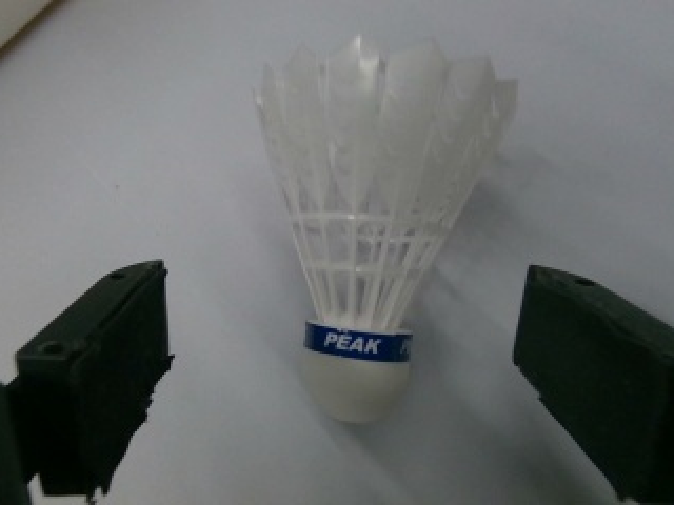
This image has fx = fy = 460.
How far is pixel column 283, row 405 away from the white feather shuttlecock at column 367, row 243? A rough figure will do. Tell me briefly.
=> About 2 inches, straight-line.
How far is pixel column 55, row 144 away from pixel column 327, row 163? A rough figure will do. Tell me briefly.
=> About 6 inches, straight-line.
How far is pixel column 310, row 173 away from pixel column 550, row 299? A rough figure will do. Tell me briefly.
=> About 2 inches, straight-line.
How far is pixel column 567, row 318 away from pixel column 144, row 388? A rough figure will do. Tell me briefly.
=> About 3 inches, straight-line.
